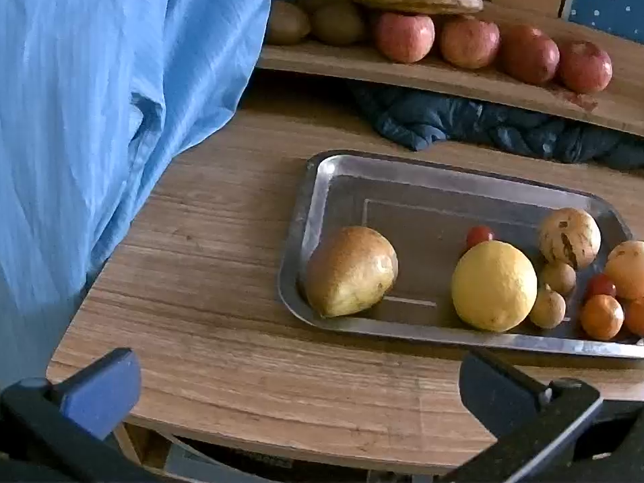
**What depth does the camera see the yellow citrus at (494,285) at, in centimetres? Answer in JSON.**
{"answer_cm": 28}

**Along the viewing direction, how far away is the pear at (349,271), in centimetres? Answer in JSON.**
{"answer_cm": 29}

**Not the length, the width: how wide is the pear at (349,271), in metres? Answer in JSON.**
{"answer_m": 0.06}

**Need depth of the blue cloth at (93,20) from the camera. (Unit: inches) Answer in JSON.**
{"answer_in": 11}

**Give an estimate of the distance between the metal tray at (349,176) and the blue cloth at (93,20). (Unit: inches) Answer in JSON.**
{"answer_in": 10}

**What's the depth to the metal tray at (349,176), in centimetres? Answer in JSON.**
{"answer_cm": 44}

